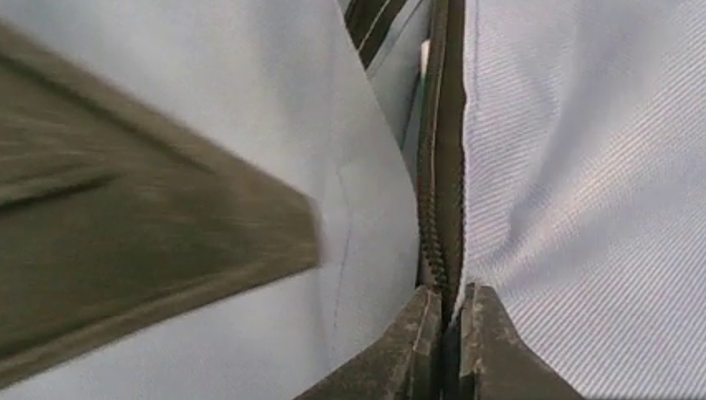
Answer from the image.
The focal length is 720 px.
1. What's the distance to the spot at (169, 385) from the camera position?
The distance from the camera to the spot at (169, 385) is 25.2 cm.
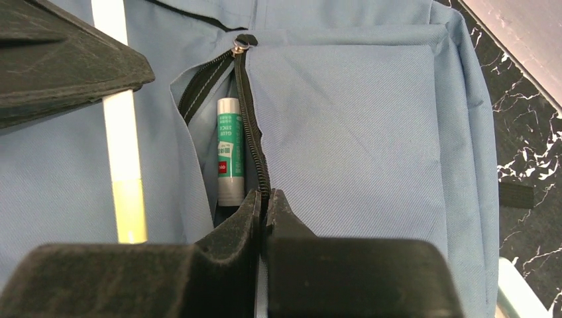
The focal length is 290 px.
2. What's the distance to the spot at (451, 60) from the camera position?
The distance from the camera to the spot at (451, 60) is 23.7 cm.
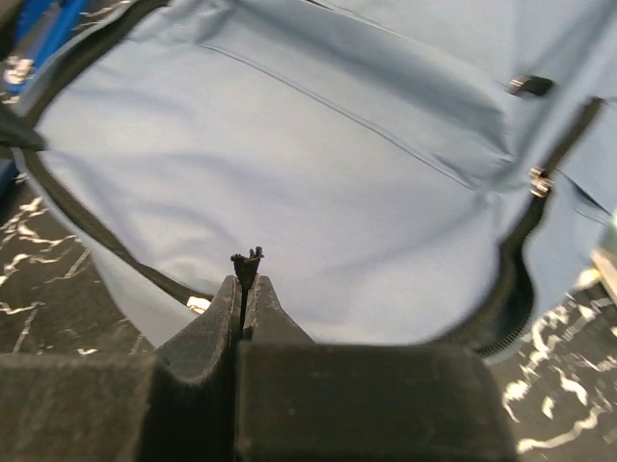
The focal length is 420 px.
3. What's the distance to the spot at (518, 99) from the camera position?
The distance from the camera to the spot at (518, 99) is 25.7 cm.
